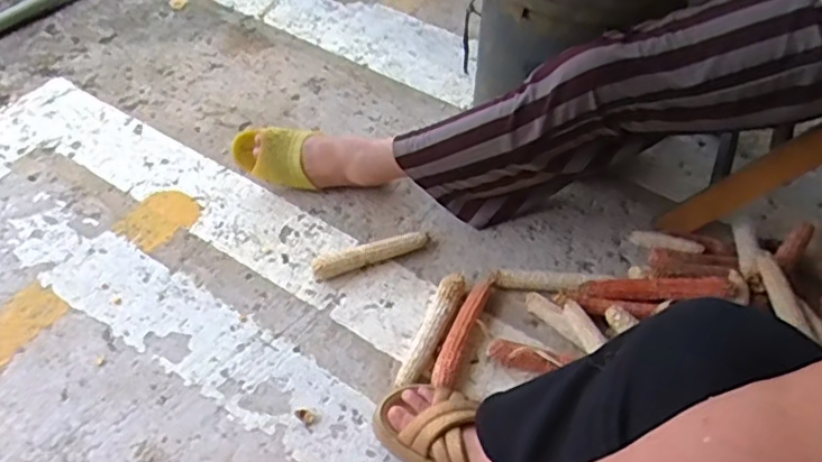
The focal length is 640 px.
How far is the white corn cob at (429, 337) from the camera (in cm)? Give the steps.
Edges: (459, 273), (404, 386)
Physical span ≈ 17.7 cm
Span in the image = sqrt((459 - 404)^2 + (386 - 273)^2) = 126 px
Distance from the camera = focal length * physical span / span in the image = 640 * 17.7 / 126 = 89.9 cm
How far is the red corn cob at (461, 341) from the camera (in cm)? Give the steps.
Edges: (485, 279), (440, 388)
Physical span ≈ 16.6 cm
Span in the image = sqrt((485 - 440)^2 + (388 - 279)^2) = 118 px
Distance from the camera = focal length * physical span / span in the image = 640 * 16.6 / 118 = 90.0 cm
